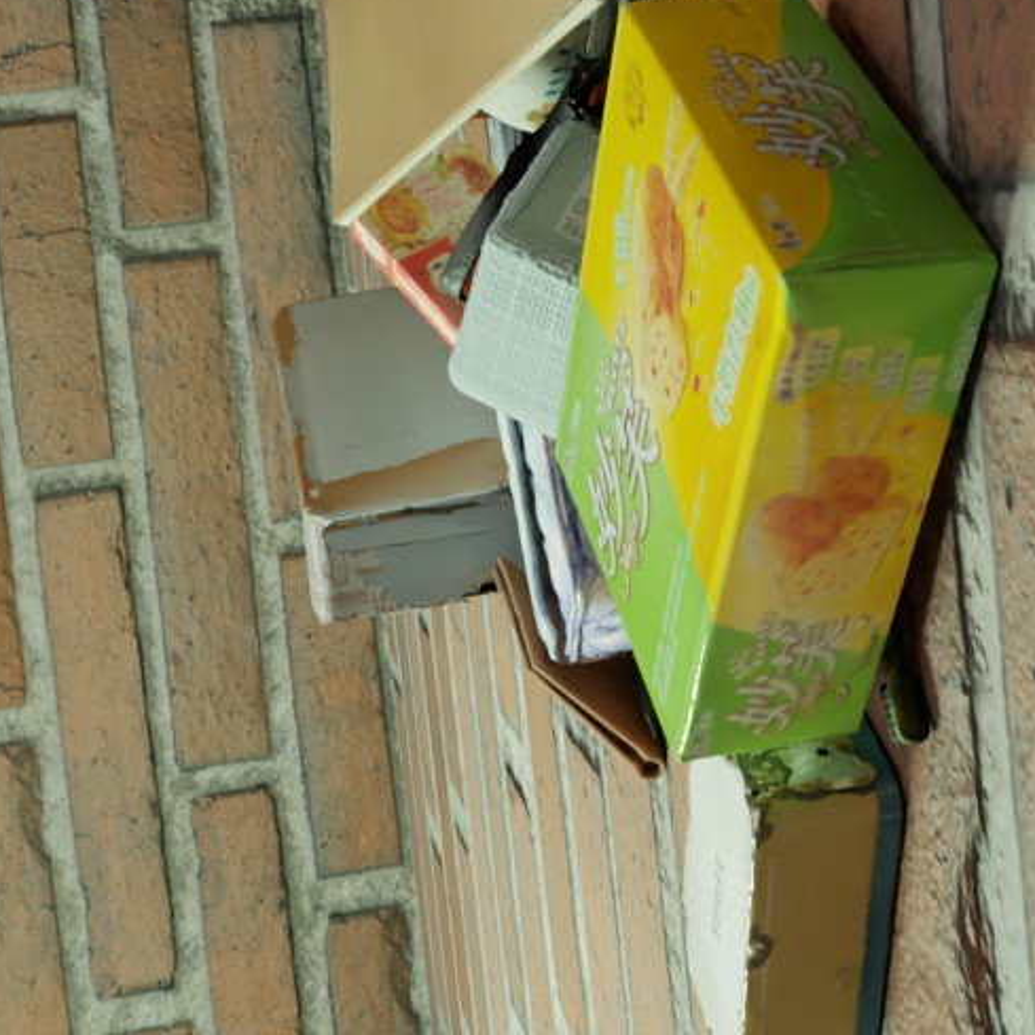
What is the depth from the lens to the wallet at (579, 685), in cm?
107.0
